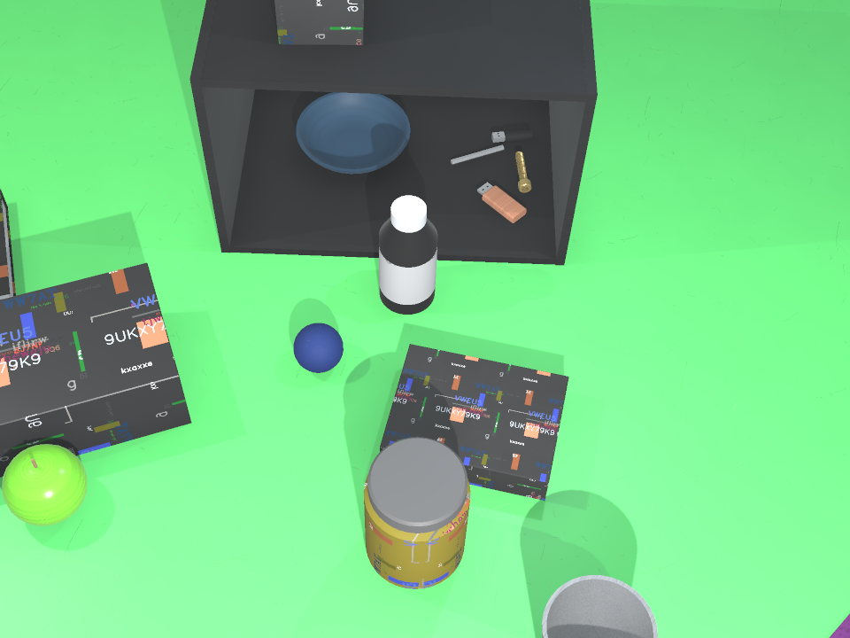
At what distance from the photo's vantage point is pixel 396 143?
1.154m

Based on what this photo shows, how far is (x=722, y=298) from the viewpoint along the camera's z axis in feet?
3.529

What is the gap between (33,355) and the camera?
93.2 cm

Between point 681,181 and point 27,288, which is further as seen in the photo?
point 681,181

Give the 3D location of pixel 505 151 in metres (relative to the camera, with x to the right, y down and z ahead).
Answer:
(0.079, -0.166, 1.166)

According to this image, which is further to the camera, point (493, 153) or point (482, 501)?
point (493, 153)

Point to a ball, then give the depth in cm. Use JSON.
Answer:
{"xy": [318, 347], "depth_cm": 98.5}

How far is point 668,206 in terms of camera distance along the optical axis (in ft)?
3.739

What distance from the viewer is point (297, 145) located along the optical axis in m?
1.163

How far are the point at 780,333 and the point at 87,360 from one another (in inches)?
23.61

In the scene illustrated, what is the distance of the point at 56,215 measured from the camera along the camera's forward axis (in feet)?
3.652

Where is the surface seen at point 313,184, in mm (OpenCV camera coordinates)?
(-107, -129, 1133)

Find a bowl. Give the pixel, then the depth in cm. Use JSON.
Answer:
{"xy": [352, 131], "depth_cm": 117.0}

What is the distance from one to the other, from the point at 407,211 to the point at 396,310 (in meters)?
0.114

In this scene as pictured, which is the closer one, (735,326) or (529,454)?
(529,454)

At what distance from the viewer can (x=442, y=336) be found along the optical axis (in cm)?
104.3

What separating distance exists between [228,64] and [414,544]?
402 mm

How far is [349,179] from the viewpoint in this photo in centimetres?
113.8

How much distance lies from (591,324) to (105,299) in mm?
421
